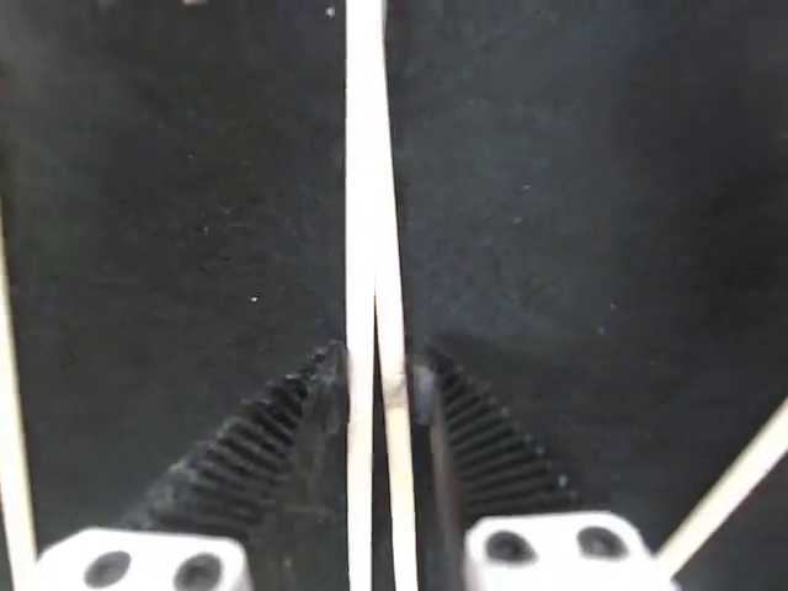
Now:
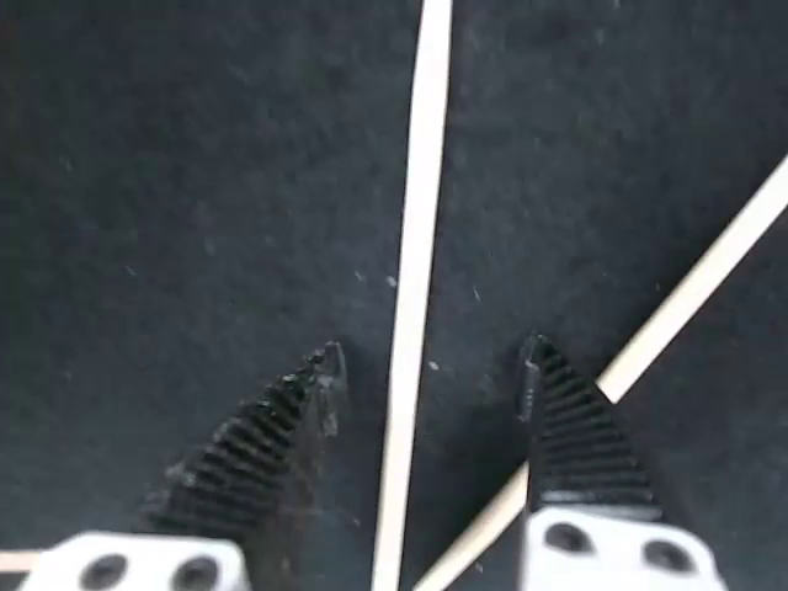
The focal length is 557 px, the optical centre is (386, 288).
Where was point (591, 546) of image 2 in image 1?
on the gripper
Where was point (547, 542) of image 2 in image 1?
on the gripper
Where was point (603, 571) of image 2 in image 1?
on the gripper
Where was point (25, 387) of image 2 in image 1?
out of view
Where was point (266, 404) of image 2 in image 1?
on the gripper
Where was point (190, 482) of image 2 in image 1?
on the gripper
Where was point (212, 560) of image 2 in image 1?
on the gripper
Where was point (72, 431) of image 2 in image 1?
out of view
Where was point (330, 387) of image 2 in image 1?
on the gripper
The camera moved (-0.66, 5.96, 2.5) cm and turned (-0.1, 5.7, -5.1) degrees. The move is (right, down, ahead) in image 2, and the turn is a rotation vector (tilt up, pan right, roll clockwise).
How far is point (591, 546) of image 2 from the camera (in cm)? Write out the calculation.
Same point in image 1: it moves with the camera, so can't triangulate
Estimated depth: about 7.5 cm
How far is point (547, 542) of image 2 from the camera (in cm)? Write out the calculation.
Same point in image 1: it moves with the camera, so can't triangulate
Estimated depth: about 7.6 cm
